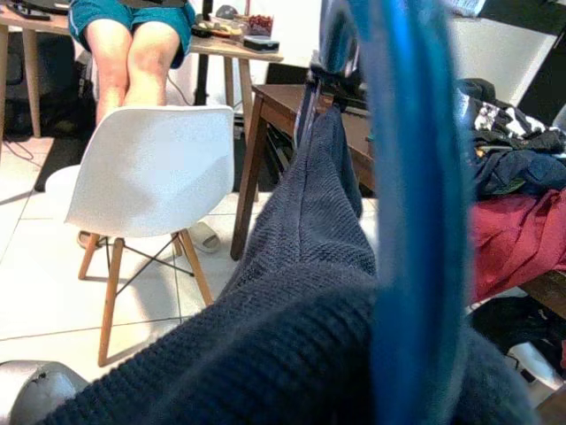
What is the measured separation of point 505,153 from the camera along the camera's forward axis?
0.611 meters

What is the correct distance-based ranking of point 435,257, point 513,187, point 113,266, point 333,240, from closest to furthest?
point 435,257 → point 333,240 → point 513,187 → point 113,266

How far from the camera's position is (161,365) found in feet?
0.219

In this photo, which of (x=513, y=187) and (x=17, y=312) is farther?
(x=17, y=312)

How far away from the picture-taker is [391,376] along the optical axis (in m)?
0.063

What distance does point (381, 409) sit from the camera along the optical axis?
64 mm

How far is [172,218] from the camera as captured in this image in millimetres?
920

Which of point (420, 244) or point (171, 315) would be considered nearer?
point (420, 244)

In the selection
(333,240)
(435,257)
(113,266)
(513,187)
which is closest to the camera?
(435,257)

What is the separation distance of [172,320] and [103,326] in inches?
10.25

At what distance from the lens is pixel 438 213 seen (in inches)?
2.35

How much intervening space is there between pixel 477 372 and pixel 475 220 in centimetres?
60.7

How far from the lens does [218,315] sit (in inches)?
2.89

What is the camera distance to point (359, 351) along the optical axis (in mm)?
62

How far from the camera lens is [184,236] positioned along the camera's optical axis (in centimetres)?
111.3

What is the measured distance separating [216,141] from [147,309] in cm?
75.9

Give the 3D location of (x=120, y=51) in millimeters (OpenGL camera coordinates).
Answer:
(-521, 504, -1134)

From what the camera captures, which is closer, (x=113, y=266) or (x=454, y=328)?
(x=454, y=328)

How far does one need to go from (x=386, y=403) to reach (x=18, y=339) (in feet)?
4.776

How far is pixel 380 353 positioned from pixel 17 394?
1.256 feet

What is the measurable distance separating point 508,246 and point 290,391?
2.036 ft

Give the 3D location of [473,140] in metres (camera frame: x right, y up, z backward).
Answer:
(0.346, 0.120, -0.626)

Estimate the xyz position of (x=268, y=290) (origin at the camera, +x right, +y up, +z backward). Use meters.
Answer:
(-0.003, -0.018, -0.075)
